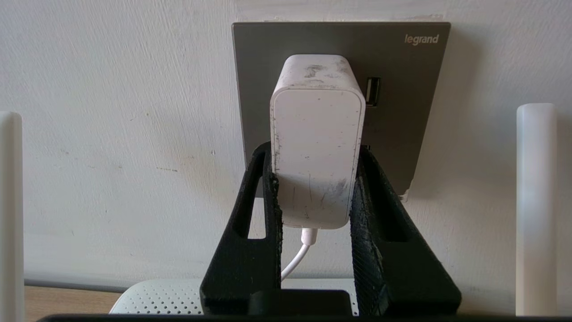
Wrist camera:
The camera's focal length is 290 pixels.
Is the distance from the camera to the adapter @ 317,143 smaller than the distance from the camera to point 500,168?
yes
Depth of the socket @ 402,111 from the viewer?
Around 14 centimeters.
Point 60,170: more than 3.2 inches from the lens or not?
yes
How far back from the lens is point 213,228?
Somewhere near 20 centimeters.
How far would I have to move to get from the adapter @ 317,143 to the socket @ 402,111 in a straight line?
They're about 6 centimeters apart.
